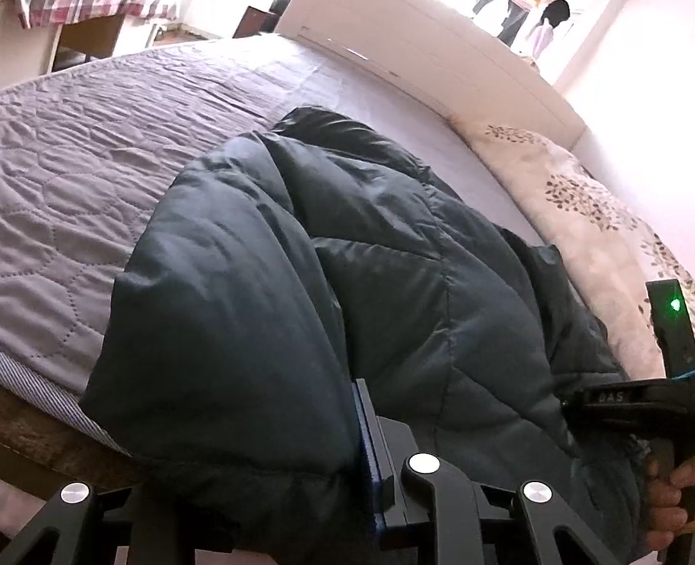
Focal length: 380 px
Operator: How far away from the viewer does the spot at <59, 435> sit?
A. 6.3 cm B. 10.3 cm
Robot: B
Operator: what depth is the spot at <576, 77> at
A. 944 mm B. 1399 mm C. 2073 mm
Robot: C
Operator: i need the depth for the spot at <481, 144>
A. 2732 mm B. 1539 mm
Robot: B
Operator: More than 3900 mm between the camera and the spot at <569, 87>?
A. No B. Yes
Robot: A
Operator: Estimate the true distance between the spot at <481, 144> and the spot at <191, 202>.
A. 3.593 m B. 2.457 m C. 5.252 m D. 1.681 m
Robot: D
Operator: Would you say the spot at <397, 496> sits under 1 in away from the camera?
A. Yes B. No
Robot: B
